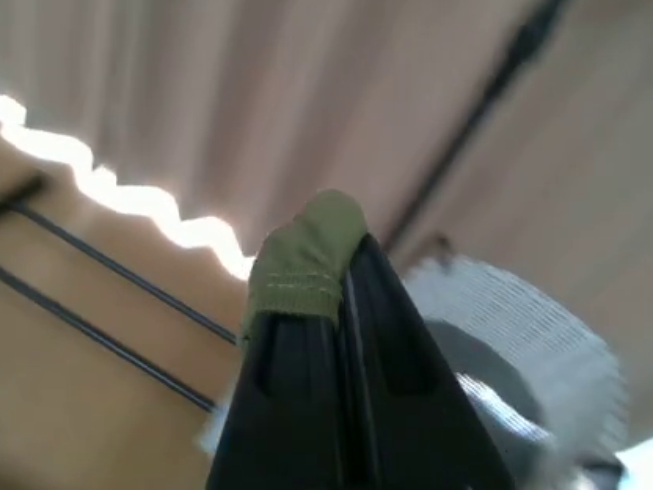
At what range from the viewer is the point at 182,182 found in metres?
1.098

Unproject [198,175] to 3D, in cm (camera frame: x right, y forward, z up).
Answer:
(-26.7, 105.8, 14.5)

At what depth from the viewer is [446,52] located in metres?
0.816

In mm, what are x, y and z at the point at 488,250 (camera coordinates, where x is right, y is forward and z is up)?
(311, 1021, -11)

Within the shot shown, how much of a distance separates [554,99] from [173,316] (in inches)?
29.63

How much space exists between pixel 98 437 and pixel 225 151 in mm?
564

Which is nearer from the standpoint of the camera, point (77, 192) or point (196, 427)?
point (196, 427)

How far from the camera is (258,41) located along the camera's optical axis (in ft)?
2.817

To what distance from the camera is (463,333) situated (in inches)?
35.50

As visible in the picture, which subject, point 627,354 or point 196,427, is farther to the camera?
point 627,354

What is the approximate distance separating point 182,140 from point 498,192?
2.014ft

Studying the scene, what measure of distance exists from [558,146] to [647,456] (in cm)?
65.8

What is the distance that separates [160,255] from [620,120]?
850mm

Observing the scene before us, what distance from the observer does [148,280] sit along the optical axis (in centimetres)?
100.5

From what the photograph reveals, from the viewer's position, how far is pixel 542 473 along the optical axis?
2.441 feet

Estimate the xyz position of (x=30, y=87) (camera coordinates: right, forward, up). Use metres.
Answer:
(-0.608, 1.019, 0.325)

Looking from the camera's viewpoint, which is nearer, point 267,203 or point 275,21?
point 275,21

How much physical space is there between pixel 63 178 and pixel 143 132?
8.84 inches

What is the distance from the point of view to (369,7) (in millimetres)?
797

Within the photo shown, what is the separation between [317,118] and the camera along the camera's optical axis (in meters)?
0.931

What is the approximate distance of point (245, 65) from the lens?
887mm
